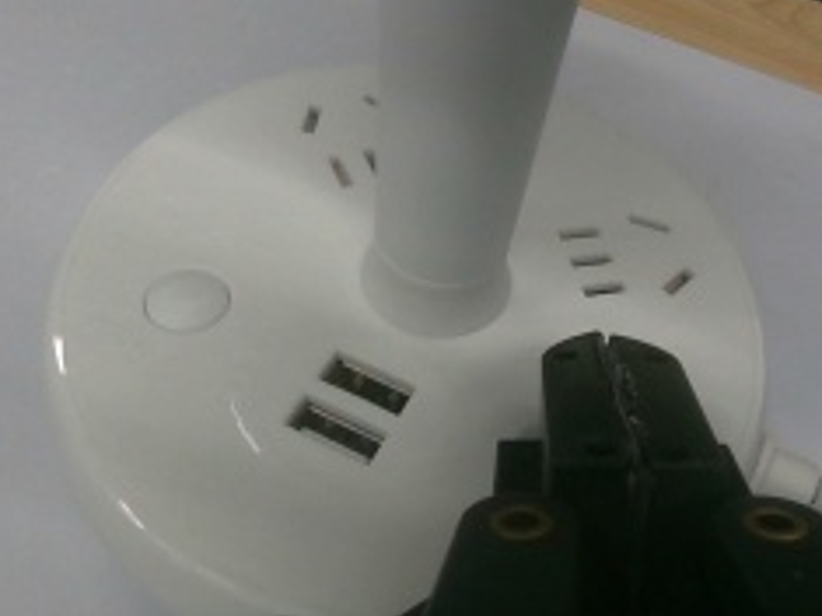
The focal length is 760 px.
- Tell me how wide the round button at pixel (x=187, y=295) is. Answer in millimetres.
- 12 mm
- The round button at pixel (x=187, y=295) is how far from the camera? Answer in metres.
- Approximately 0.115 m.
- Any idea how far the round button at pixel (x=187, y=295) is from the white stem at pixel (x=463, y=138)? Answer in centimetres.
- The distance is about 5.2 cm.
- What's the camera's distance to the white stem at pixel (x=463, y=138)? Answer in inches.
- About 3.6 in.
